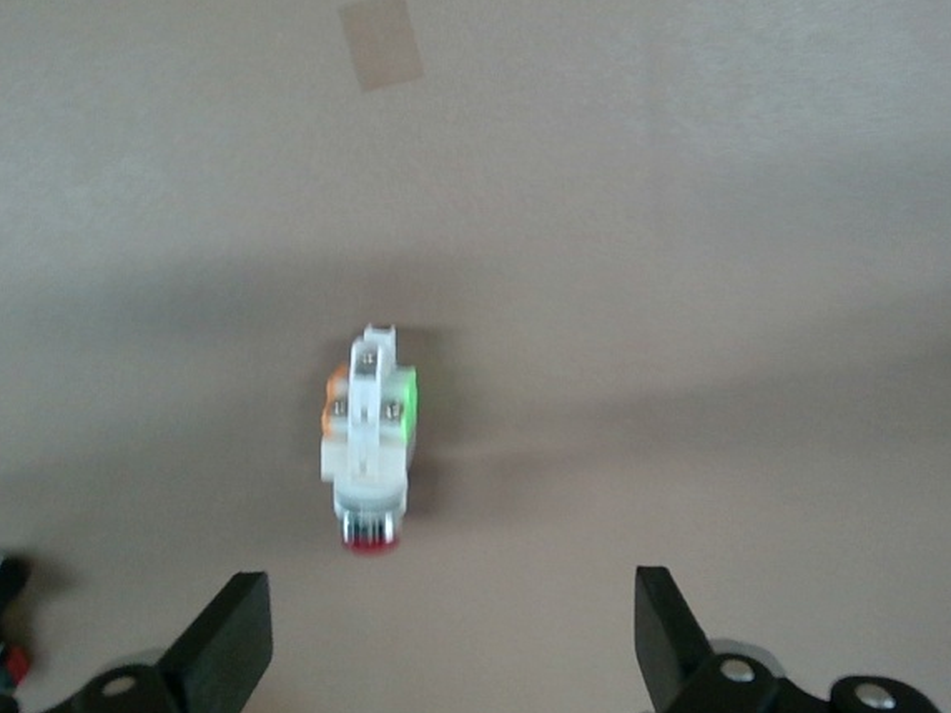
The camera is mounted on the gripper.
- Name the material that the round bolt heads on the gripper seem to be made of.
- Shiny metal
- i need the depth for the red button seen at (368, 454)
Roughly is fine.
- ~22 centimeters
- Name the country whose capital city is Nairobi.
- Kenya
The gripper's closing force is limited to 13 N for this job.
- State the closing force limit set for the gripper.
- The closing force limit is 13 N.
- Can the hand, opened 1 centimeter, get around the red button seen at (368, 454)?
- No
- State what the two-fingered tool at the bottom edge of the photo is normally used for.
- It is used for grasping and holding objects.
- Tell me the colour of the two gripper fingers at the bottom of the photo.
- The gripper fingers are black.
